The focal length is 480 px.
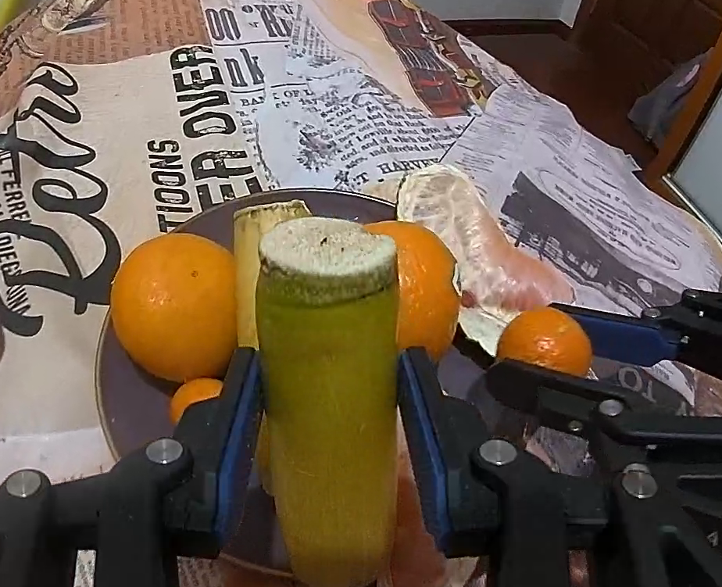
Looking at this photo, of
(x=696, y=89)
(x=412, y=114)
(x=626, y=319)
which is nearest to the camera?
(x=626, y=319)

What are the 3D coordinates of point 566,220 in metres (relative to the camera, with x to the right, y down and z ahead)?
(0.143, -0.048, 0.310)

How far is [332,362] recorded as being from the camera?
0.337 feet

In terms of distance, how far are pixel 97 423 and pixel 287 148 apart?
0.739ft

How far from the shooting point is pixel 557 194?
1.084ft

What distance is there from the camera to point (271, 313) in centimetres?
10.3

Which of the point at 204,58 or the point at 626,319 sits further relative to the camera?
the point at 204,58

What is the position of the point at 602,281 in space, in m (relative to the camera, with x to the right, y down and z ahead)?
(0.150, -0.004, 0.273)

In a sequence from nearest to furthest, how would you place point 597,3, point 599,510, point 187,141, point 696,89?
1. point 599,510
2. point 187,141
3. point 696,89
4. point 597,3

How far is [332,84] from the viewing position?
1.258 feet

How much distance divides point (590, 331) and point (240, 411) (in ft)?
0.45

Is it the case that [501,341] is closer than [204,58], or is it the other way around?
[501,341]

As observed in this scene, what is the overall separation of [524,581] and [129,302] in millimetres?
163

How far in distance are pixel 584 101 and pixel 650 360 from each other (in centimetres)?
183.4

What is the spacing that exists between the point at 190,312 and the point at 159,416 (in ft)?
0.16

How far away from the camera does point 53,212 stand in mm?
258

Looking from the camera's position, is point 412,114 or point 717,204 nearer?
point 412,114

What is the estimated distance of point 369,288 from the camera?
101mm

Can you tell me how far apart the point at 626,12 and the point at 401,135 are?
204.7 centimetres

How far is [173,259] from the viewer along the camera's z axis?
17.9 cm

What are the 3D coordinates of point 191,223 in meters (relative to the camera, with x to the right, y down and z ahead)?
(-0.087, -0.035, 0.234)

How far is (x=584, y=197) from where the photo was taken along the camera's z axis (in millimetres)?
337

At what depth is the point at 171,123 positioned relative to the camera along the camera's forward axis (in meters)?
0.33
